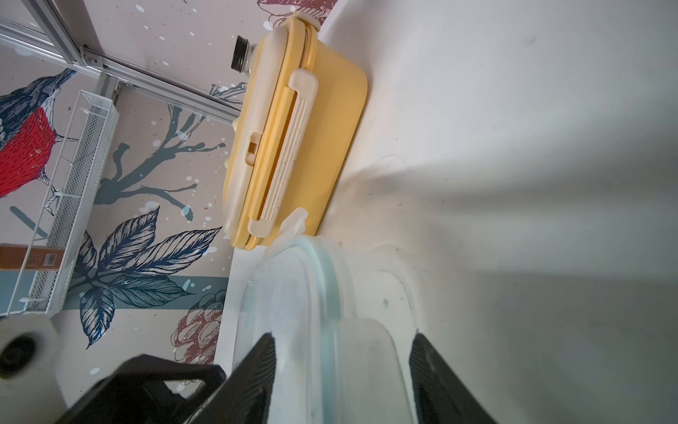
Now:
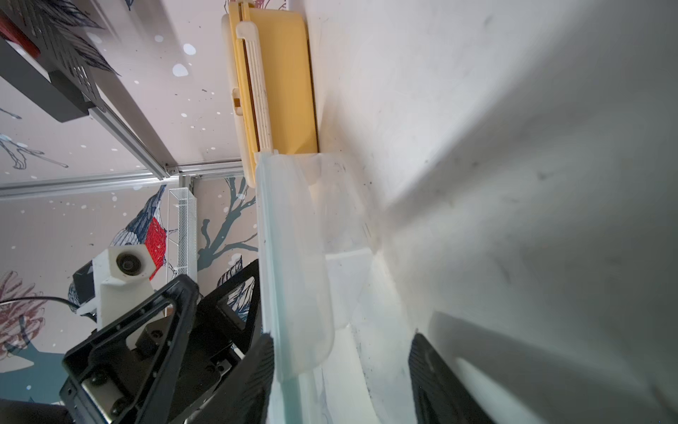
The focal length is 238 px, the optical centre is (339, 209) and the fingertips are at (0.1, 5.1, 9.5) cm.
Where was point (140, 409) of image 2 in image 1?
out of view
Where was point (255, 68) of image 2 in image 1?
[295, 133]
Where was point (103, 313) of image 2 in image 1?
out of view
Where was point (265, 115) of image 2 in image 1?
[282, 186]
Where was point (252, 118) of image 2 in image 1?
[265, 180]
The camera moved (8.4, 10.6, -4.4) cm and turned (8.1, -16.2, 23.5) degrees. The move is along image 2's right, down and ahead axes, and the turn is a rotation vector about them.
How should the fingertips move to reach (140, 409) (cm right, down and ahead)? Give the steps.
In image 1: out of view, so can't triangulate
Estimated depth ≈ 12.3 cm
Right of the camera ≈ -10.4 cm
Down from the camera ≈ 9.6 cm
From the fingertips = (right, down, depth) - fingertips = (-10.4, 9.6, 12.3) - (0.1, 5.1, 9.5) = (-10.5, 4.5, 2.8) cm
Between the fingers? no
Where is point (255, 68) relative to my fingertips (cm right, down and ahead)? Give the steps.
In image 1: (295, 133)
Lens distortion: small
Without the rotation = (295, 133) rotated by (-8.1, 16.2, -23.5) degrees = (343, 179)
Shift in y = 179 - 68 = 111 px
Pixels from centre = 179 - 209 = -30 px
Depth = (focal length × move down - pixels from centre × move ahead) / shift = (238 × 10.6 - (-30) × (-4.4)) / 111 = (2522.8 - 132) / 111 = 2390.8 / 111 = 21.5 cm
Right of the camera ≈ -7.6 cm
Down from the camera ≈ -11.9 cm
From the fingertips = (right, down, depth) - fingertips = (-7.6, -11.9, 21.5) - (0.1, 5.1, 9.5) = (-7.7, -17.0, 12.0) cm
Between the fingers? no
